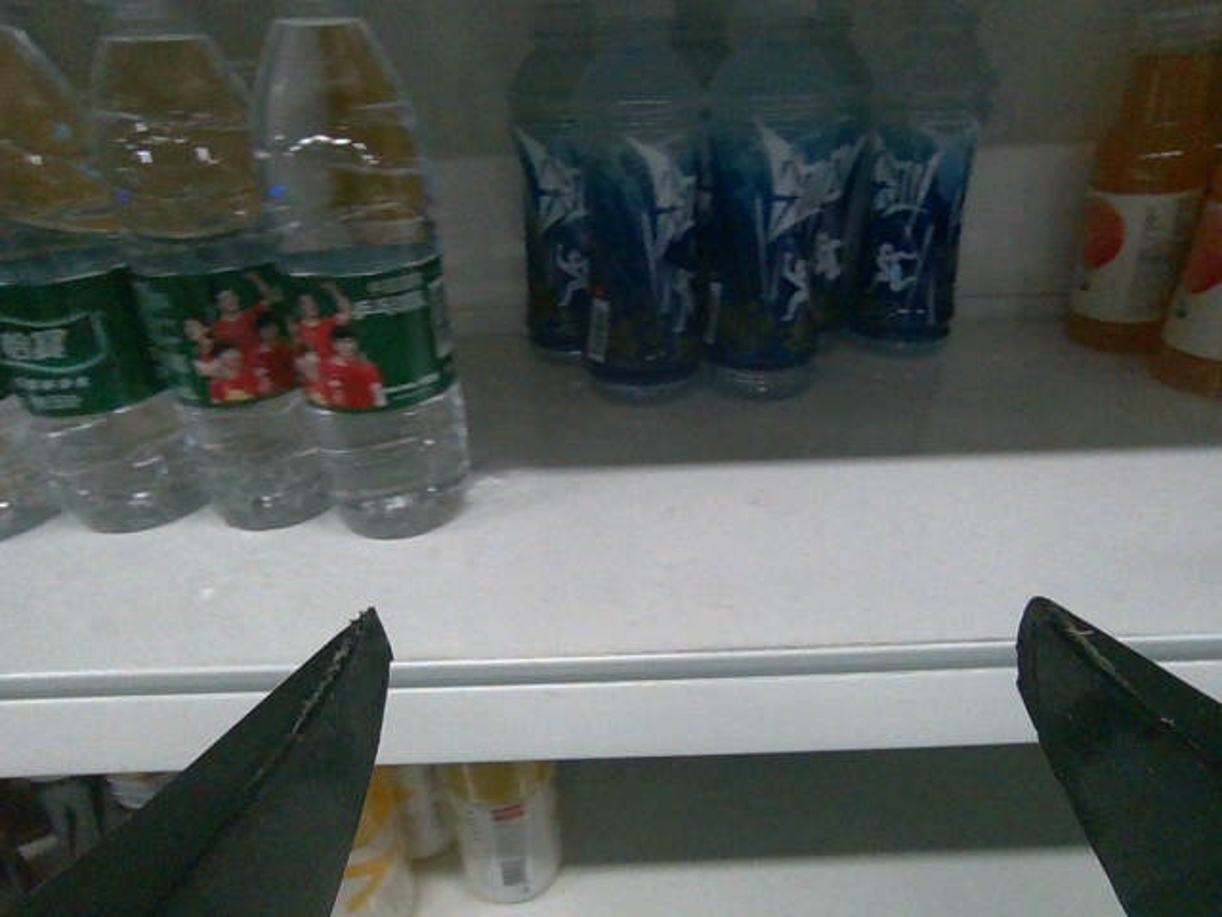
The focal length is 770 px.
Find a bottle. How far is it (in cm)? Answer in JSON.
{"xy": [337, 134], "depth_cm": 26.1}
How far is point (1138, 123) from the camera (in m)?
0.441
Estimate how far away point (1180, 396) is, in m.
0.442
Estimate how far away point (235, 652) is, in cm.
27.6
